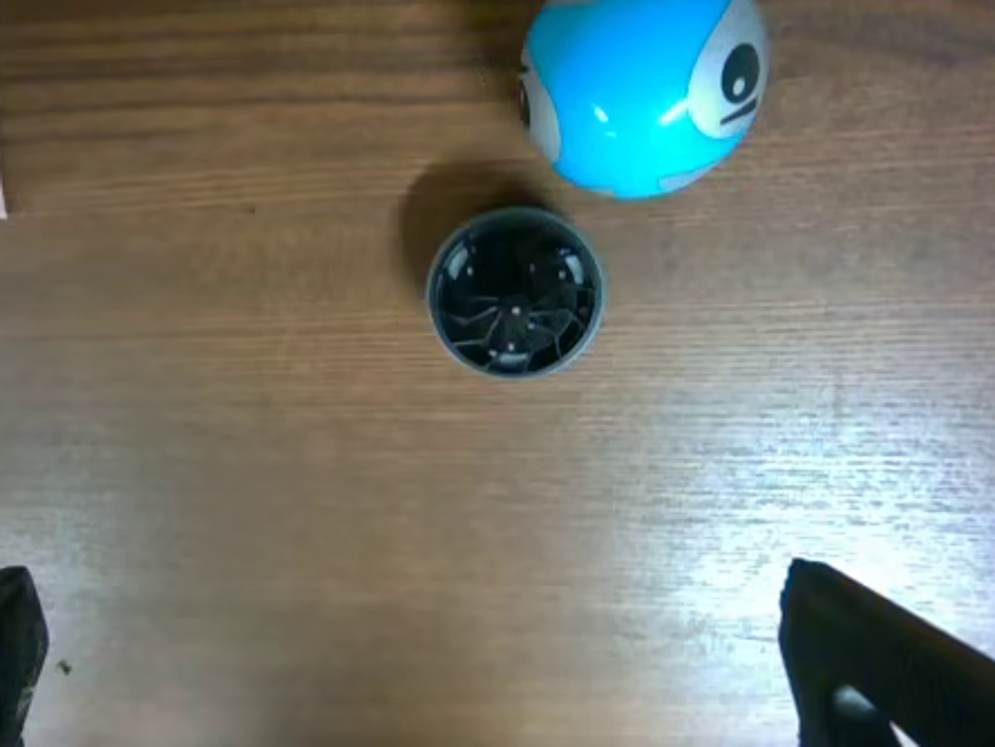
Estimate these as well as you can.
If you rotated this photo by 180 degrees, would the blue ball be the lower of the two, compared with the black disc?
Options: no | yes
yes
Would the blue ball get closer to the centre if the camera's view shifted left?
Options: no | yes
no
